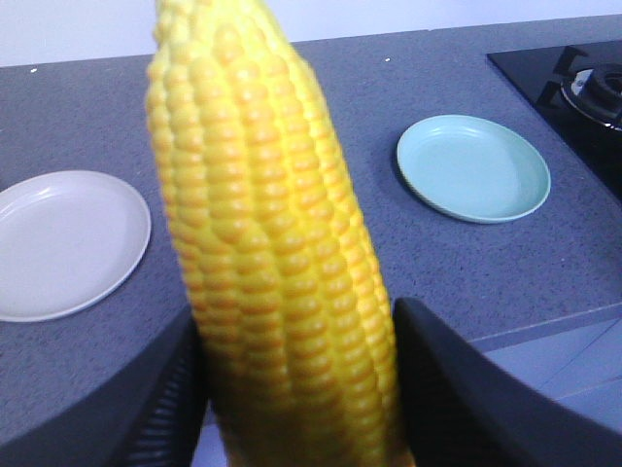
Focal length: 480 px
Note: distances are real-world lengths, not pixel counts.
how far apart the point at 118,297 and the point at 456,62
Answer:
26.2 inches
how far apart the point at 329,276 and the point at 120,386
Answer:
1.7 inches
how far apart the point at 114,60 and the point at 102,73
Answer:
1.5 inches
